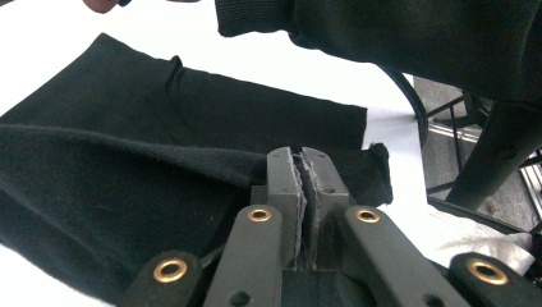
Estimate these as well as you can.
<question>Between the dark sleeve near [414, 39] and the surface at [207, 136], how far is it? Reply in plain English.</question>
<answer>About 183 millimeters, straight-line.</answer>
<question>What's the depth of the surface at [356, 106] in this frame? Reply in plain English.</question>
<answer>It's 304 millimeters away.</answer>
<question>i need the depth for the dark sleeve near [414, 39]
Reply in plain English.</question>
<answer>Roughly 194 millimeters from the viewpoint.</answer>
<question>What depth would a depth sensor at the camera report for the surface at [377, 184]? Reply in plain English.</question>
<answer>Its depth is about 210 millimeters.</answer>
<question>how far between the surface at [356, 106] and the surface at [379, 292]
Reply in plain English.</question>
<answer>It comes to 272 millimeters.</answer>
